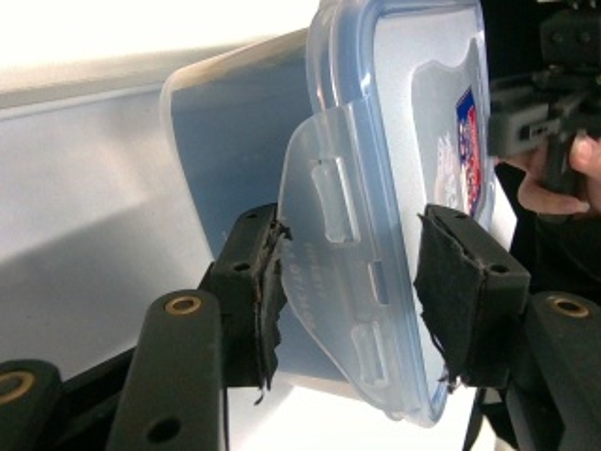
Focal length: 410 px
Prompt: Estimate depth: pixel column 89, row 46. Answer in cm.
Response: Around 14.0 cm

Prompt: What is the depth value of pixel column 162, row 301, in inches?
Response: Around 2.8 in

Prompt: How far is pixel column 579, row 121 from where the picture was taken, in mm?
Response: Around 231 mm

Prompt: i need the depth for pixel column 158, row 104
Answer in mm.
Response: Around 167 mm

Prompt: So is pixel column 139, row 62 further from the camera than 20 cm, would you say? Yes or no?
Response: No

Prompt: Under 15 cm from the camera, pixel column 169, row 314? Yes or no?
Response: Yes

